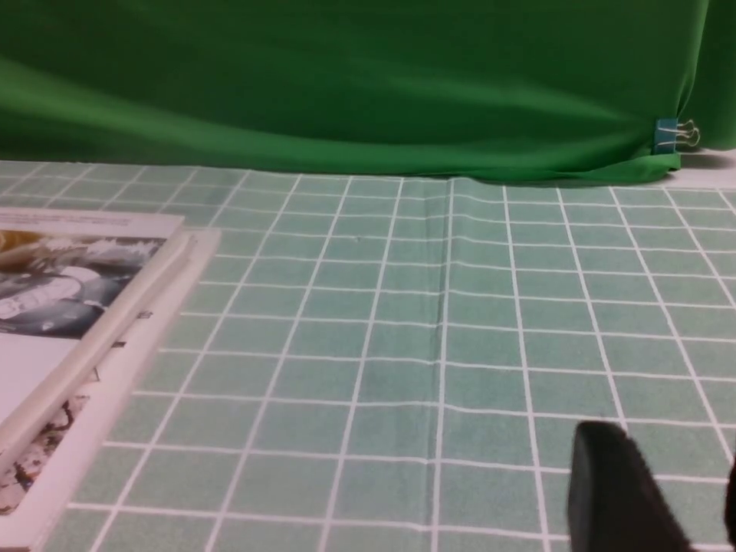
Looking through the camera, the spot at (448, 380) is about 37.0 centimetres away.
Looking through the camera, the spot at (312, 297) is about 44.5 centimetres away.
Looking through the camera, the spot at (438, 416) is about 34.7 centimetres away.
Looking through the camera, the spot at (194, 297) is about 44.7 centimetres away.
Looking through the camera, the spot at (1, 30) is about 62.2 centimetres away.
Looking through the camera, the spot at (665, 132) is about 57.9 centimetres away.
